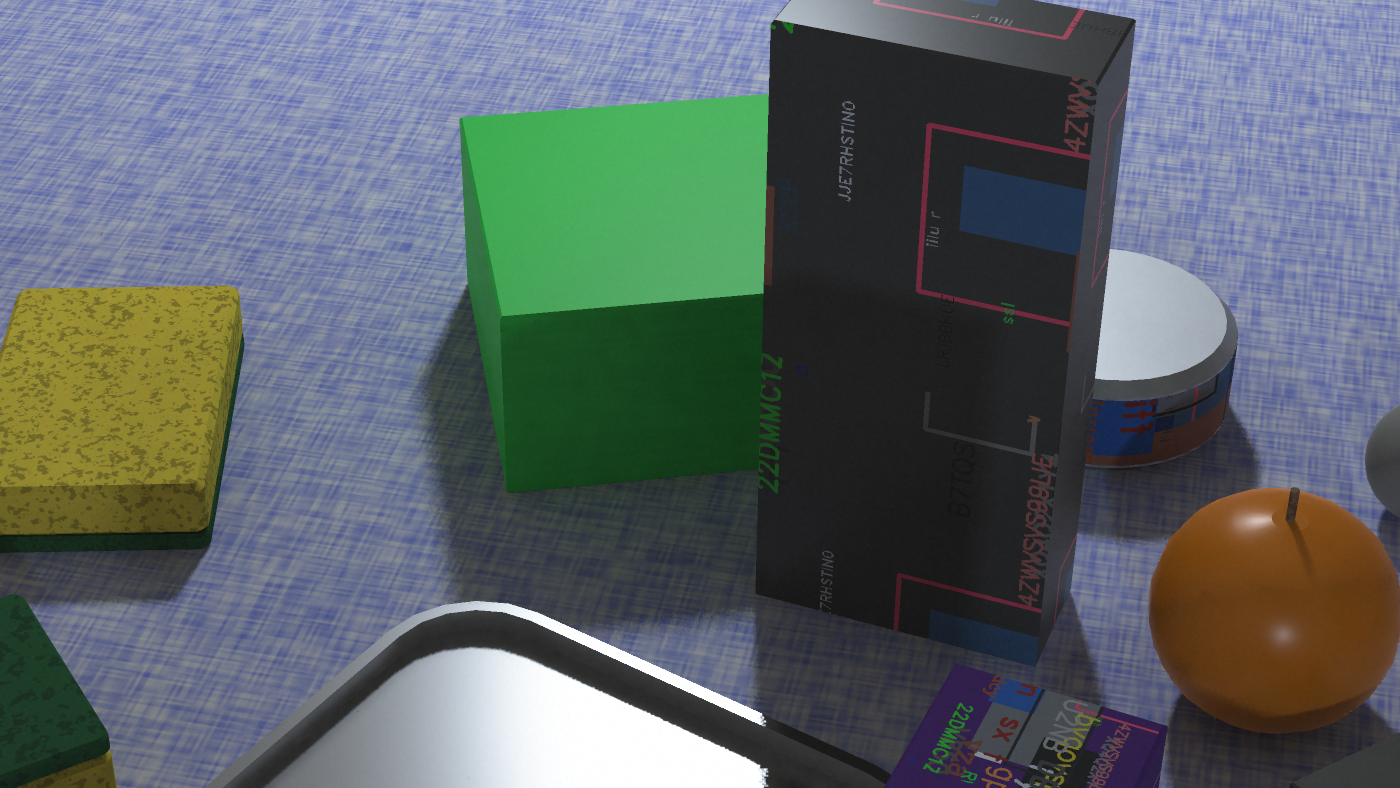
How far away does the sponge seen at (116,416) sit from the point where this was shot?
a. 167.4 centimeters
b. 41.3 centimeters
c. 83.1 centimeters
c
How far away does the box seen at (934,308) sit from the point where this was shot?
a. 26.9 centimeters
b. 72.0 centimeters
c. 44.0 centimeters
b
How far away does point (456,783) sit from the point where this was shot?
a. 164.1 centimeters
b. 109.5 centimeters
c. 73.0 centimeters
c
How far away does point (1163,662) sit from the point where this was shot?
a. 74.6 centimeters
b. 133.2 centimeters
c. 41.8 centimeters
a
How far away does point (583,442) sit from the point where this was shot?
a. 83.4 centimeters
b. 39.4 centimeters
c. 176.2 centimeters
a
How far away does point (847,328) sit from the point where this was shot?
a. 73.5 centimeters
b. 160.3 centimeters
a
